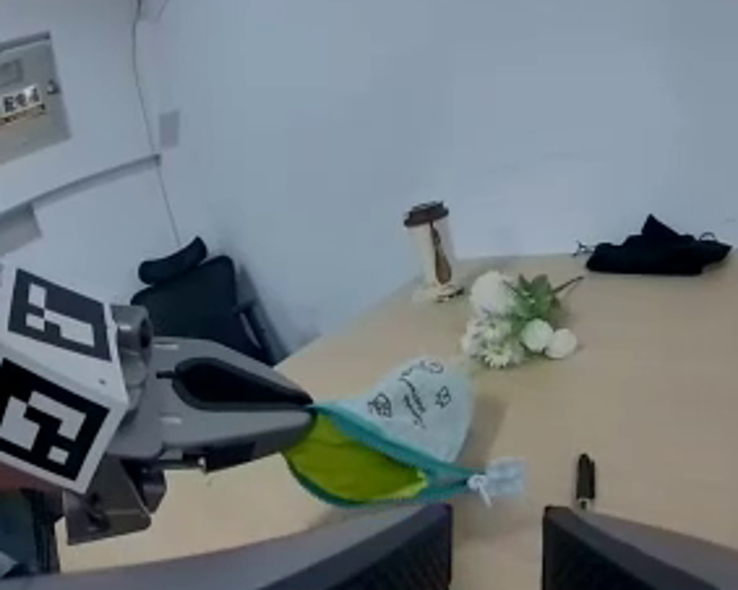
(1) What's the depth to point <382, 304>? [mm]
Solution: About 905 mm
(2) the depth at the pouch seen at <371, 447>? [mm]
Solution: About 270 mm
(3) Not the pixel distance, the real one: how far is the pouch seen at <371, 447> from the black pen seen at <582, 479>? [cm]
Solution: About 17.5 cm
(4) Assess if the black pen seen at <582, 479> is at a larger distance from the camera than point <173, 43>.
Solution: No
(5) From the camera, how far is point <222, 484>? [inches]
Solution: About 18.3 in
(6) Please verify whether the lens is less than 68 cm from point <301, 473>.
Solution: Yes
